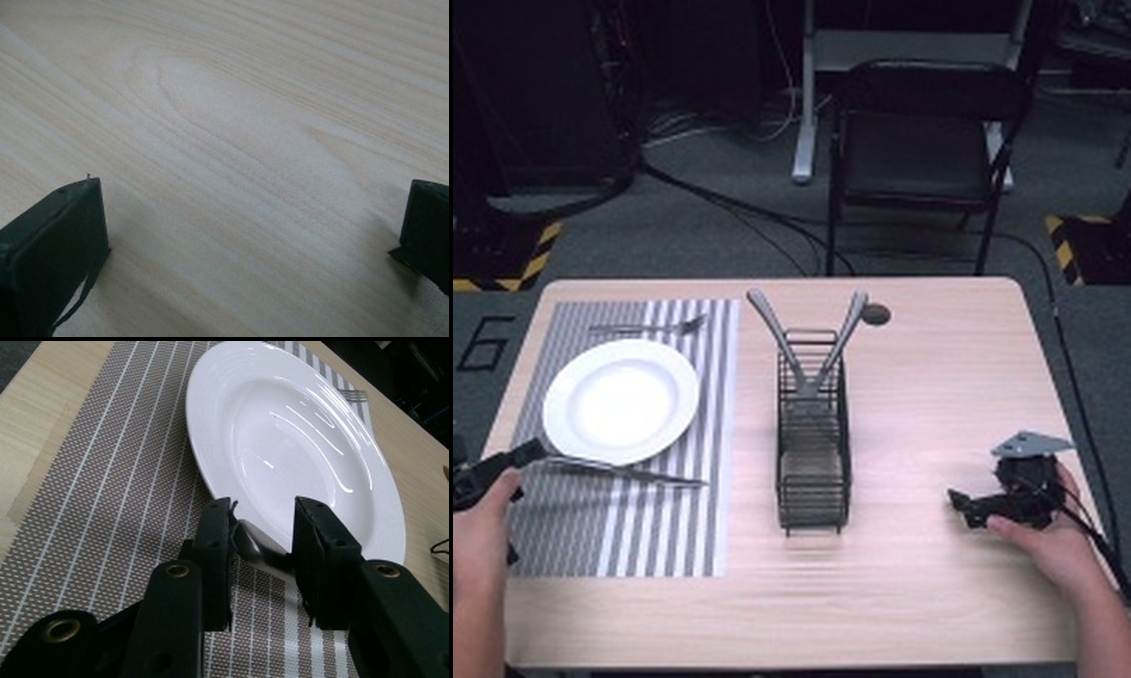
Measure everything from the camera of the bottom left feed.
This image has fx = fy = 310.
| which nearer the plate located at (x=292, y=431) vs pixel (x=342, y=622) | pixel (x=342, y=622) |
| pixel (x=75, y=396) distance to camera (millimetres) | 176 |
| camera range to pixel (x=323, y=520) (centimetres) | 8.8 |
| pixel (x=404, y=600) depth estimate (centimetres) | 5.9 |
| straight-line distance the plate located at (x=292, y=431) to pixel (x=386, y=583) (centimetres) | 22.1 |
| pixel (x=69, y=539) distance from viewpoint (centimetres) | 14.5 |
